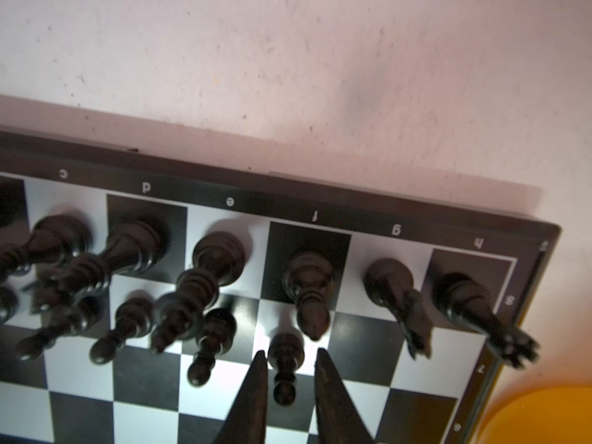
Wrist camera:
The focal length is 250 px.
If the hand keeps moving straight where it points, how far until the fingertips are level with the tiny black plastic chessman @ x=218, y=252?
1.2 cm
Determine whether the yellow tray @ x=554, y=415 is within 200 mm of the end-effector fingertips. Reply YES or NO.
YES
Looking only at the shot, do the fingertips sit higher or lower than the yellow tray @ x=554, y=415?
higher
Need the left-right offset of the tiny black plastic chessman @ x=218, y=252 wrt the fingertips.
2.3 cm left
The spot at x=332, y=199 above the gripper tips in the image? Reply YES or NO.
YES
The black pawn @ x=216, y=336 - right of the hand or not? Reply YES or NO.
NO
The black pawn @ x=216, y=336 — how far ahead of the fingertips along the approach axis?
0.7 cm
